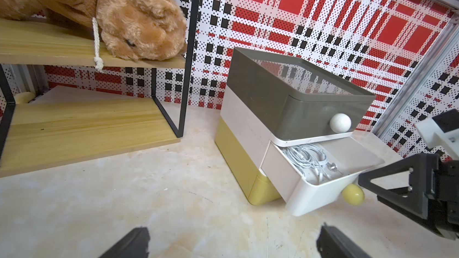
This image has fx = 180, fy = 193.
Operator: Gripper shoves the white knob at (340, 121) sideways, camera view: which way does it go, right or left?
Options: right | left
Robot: right
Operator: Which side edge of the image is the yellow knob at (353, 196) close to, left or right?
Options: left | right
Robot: right
